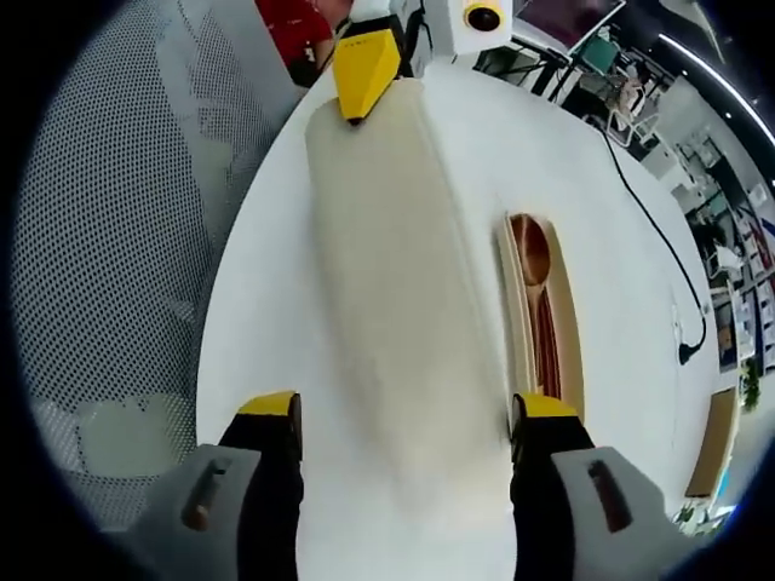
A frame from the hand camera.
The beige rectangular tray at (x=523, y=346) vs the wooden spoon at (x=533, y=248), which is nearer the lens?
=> the beige rectangular tray
